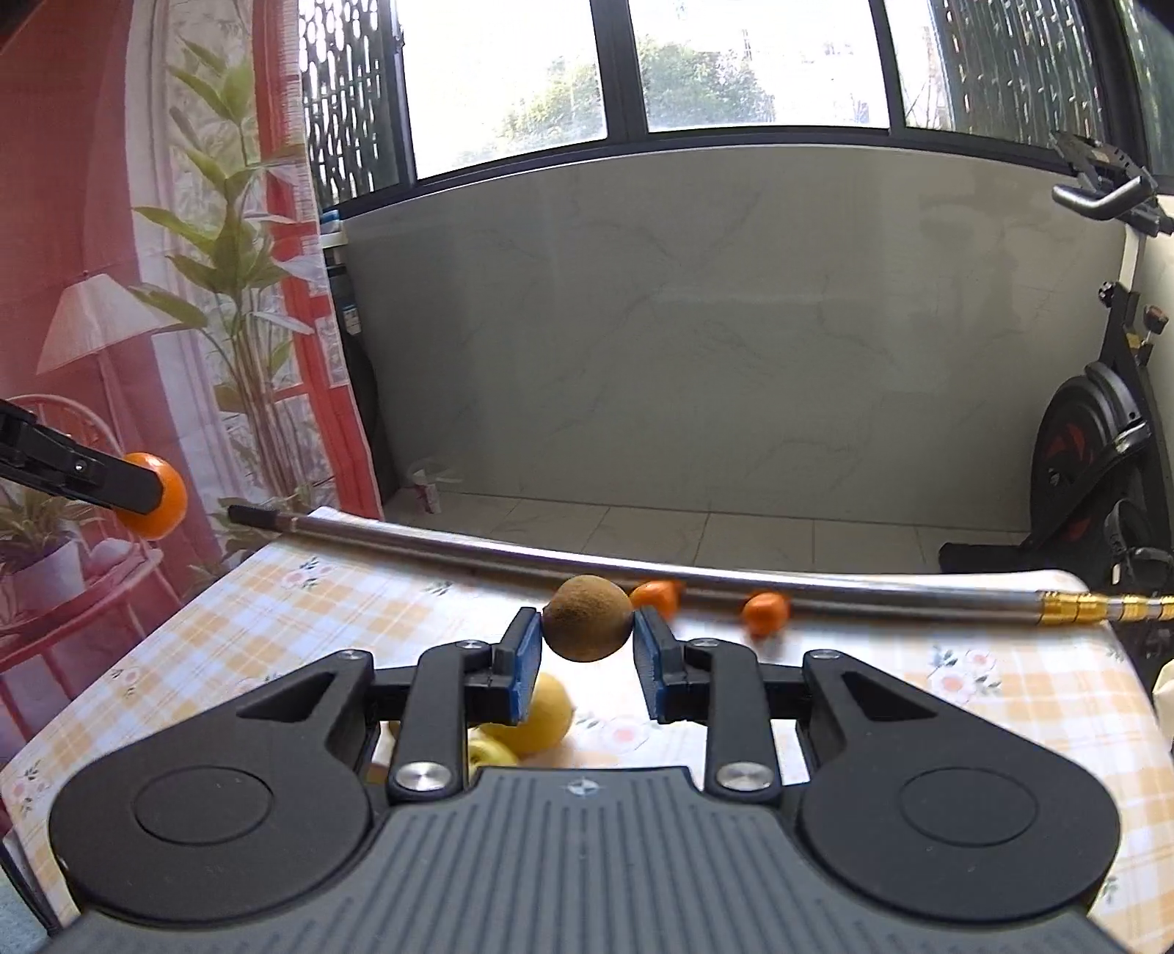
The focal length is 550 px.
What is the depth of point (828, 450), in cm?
128.2
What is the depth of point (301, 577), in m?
0.532
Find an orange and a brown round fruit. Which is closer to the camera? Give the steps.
Orange: pixel (768, 610), depth ≈ 37.7 cm
Brown round fruit: pixel (588, 614), depth ≈ 12.9 cm
Depths: 12.9 < 37.7
Answer: brown round fruit
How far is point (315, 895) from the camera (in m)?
0.037
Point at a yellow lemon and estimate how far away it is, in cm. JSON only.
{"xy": [552, 710], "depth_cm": 30.2}
